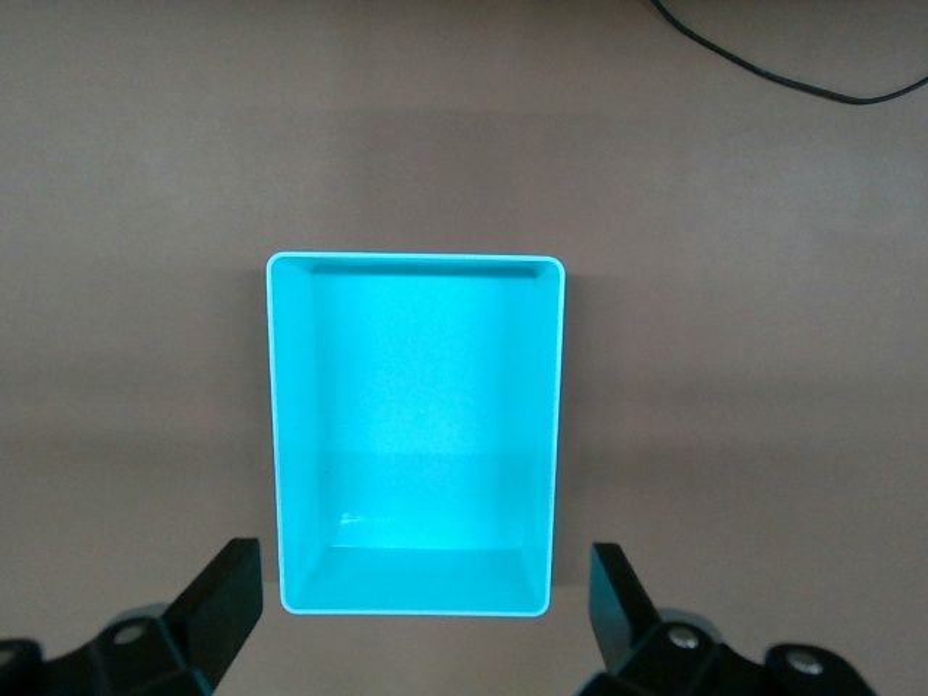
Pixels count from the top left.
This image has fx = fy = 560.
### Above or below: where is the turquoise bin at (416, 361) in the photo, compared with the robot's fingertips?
above

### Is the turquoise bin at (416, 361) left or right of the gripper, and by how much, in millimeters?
left by 36 mm

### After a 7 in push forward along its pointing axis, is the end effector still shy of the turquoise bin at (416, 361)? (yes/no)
yes

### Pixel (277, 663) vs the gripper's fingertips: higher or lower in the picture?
lower

